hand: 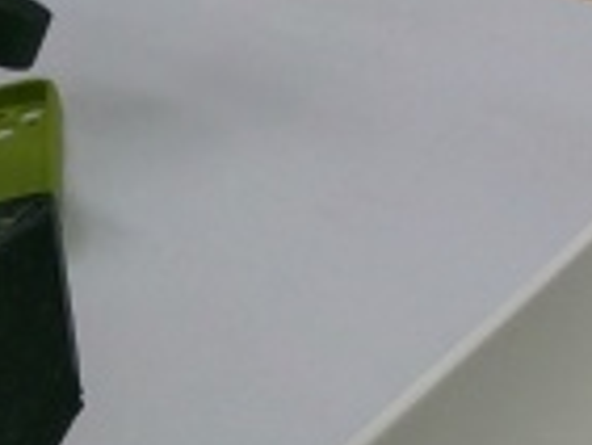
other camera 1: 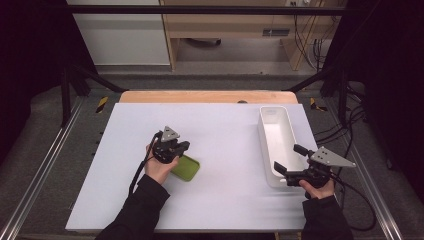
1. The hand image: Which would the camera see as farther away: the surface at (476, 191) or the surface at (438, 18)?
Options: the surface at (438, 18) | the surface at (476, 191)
the surface at (438, 18)
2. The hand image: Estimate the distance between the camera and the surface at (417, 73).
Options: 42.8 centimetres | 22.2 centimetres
42.8 centimetres
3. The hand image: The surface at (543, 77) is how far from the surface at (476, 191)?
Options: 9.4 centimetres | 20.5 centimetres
9.4 centimetres
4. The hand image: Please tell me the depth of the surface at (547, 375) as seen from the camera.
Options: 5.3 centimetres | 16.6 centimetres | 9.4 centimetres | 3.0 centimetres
16.6 centimetres
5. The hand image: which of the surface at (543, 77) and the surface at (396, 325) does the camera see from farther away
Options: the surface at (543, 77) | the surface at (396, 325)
the surface at (543, 77)
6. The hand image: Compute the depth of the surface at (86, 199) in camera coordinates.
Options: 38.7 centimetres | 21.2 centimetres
38.7 centimetres
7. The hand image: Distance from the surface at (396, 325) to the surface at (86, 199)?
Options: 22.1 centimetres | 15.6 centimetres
15.6 centimetres
